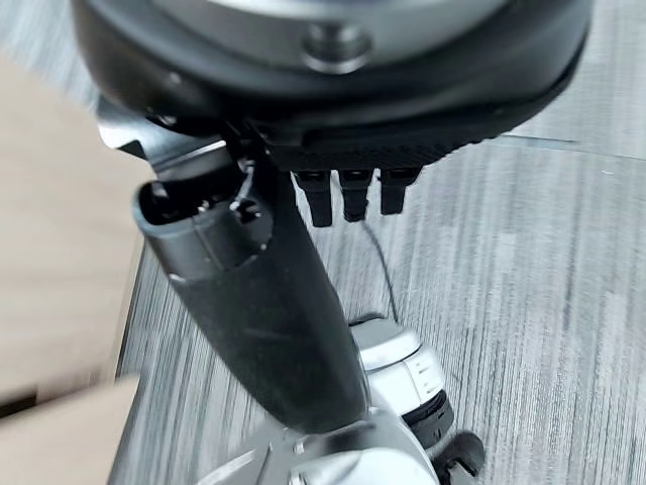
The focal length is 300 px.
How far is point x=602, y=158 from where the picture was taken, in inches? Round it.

22in

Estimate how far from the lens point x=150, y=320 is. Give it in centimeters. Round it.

62cm

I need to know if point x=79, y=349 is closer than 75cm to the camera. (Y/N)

Y

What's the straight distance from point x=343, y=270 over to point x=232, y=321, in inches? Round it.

20in

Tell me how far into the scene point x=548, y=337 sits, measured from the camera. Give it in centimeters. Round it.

54cm

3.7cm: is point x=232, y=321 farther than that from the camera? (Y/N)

Y

